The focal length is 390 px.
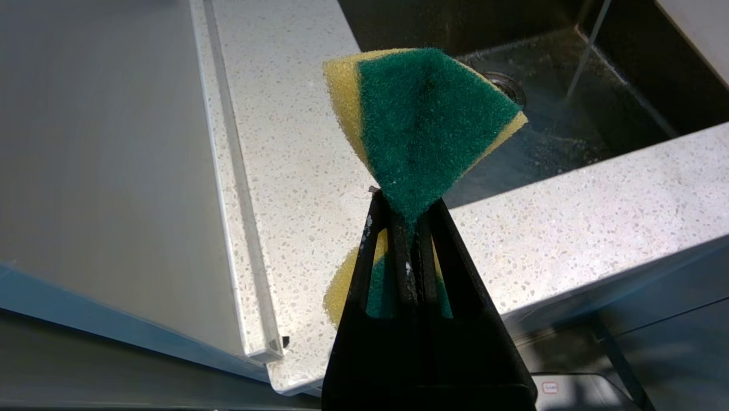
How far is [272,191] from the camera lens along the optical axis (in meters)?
0.37

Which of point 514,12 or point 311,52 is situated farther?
point 514,12

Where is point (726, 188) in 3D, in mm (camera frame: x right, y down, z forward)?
(310, -14, 325)

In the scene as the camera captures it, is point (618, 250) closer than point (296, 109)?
Yes

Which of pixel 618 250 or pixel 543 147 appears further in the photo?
pixel 543 147

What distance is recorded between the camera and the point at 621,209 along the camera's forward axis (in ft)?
1.07

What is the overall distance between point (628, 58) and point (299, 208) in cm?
69.1

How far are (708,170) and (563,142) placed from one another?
32.8cm

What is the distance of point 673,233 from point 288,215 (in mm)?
327

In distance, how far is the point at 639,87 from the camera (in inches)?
27.03

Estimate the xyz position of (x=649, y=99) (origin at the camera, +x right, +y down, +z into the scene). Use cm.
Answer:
(49.9, -18.7, 67.3)

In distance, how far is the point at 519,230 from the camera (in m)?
0.33

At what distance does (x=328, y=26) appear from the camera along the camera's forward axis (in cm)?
49.6

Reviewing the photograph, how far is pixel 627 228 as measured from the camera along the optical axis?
318mm

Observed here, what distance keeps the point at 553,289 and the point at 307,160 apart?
248mm

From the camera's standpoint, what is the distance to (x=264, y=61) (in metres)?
0.46

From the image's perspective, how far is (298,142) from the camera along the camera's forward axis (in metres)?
0.40

